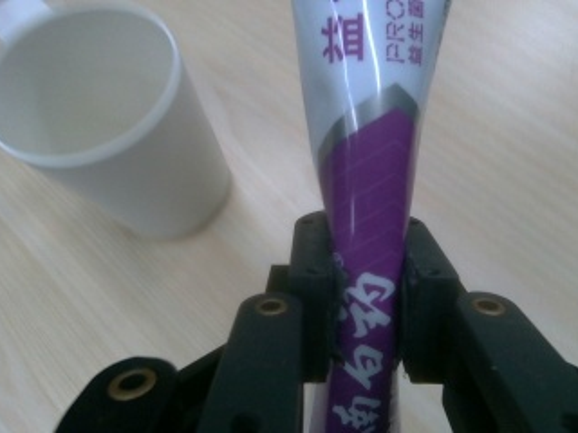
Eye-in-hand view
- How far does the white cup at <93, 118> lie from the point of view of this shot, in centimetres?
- 20 cm
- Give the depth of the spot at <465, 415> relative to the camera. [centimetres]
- 7 cm
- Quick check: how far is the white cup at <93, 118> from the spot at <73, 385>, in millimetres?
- 136 mm
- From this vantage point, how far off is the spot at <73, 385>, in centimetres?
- 21 cm
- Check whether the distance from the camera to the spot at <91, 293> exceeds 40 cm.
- No
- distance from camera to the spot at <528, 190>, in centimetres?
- 22 cm
